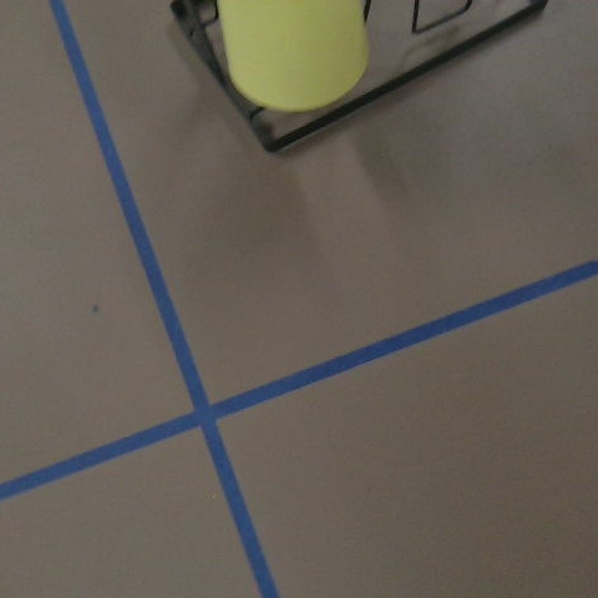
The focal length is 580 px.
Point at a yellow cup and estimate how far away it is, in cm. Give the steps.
Pixel: (297, 52)
Edges: (227, 56), (368, 56)
Span in the image = 368 - 227 = 141 px
Real span ~ 7.2 cm
Distance from the camera = focal length * real span / span in the image = 580 * 7.2 / 141 = 29.6 cm
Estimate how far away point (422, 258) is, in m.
0.377
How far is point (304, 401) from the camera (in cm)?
36.6
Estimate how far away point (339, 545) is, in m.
0.352
